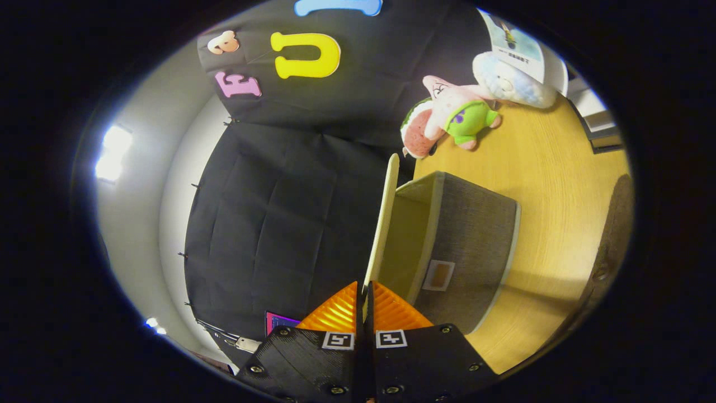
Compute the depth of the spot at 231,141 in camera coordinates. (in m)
1.088 m.
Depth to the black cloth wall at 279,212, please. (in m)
1.003 m.
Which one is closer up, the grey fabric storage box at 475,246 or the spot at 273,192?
The grey fabric storage box at 475,246.
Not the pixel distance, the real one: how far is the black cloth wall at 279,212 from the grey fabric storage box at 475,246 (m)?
1.031 m.
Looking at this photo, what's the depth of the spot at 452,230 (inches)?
6.9 in.
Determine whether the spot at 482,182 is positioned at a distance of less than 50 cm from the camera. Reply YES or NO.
YES.
